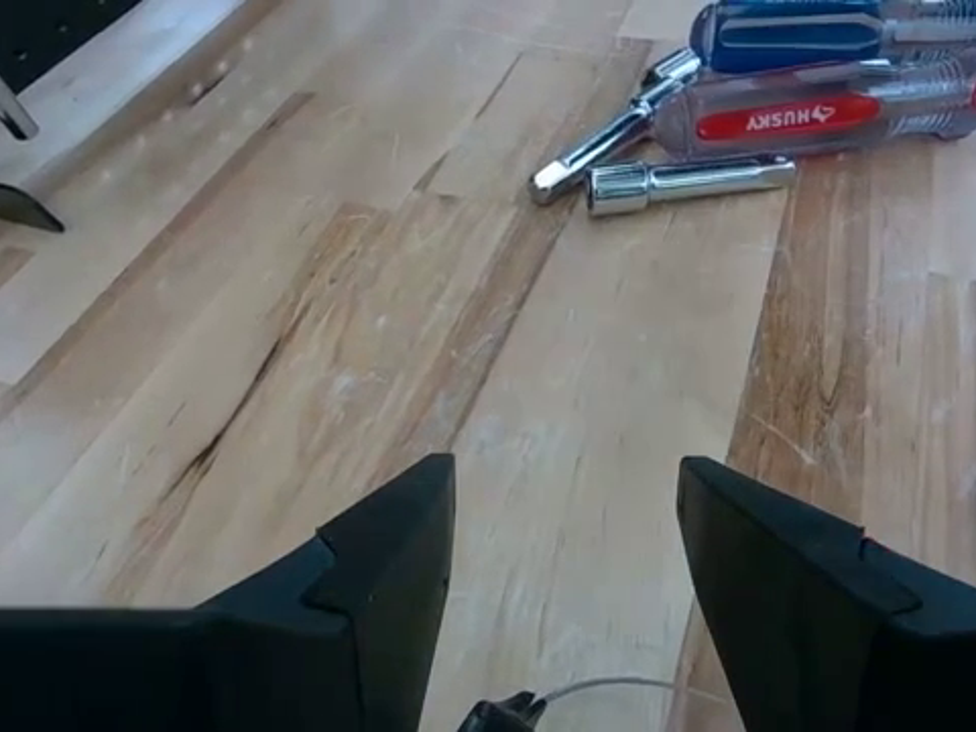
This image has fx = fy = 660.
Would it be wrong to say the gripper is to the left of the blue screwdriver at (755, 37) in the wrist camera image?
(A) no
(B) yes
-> A
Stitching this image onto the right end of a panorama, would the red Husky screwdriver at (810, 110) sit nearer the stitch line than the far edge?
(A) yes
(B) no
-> B
